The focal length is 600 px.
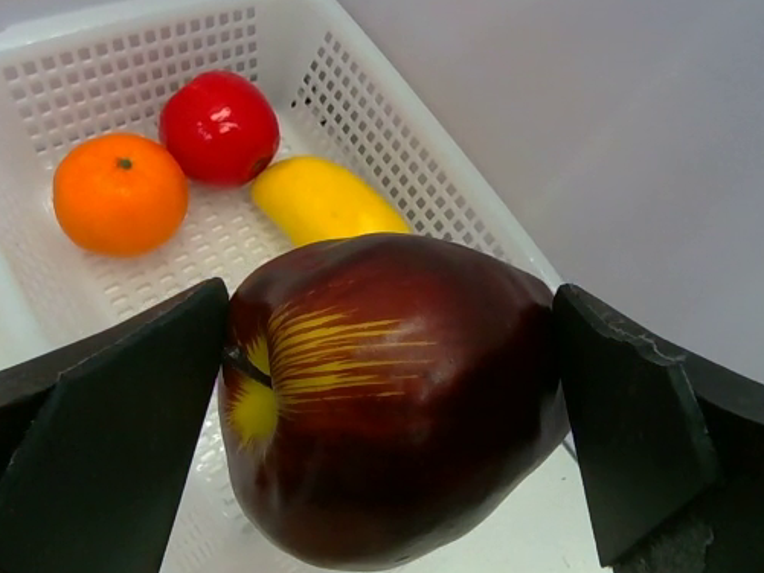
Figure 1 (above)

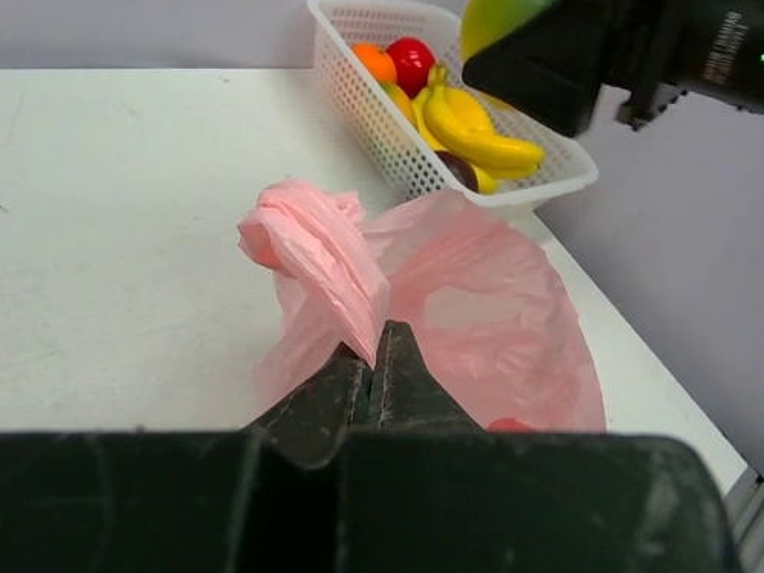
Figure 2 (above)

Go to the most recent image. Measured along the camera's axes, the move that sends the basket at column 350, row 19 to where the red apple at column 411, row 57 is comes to 0.08 meters right, 0.04 meters down and 0.02 meters forward.
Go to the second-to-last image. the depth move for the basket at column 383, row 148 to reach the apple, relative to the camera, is closer
